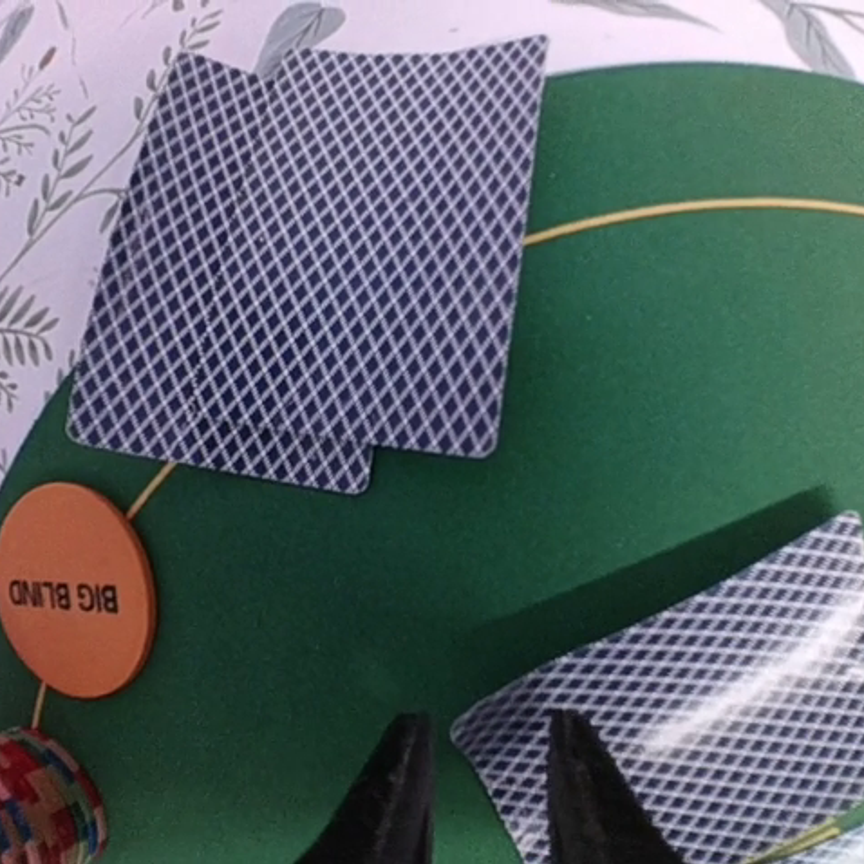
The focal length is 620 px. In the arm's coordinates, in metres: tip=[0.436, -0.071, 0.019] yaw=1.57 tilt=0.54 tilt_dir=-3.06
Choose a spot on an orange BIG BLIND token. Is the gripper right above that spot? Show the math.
Orange BIG BLIND token: pixel (69, 570)
Where the gripper would land: (493, 712)
Error right in the image ≈ -0.092 m
Error up in the image ≈ 0.022 m
Image right, in the arm's axes = (cos(yaw), sin(yaw)) = (cos(1.57), sin(1.57)) = (0.001, 1.000)
Image up, in the arm's axes = (-sin(yaw), cos(yaw)) = (-1.000, 0.001)
Move = error right · image right + error up · image up = -0.092 · (0.001, 1.000) + 0.022 · (-1.000, 0.001) = (-0.022, -0.092) m
New position = tip + move = (0.436, -0.071) + (-0.022, -0.092) = (0.414, -0.163) m
Distance to move = √((-0.022)² + (-0.092)²) = 0.095 m
Lined up (within 0.02 m)? 0.095 ≥ 0.02, so no
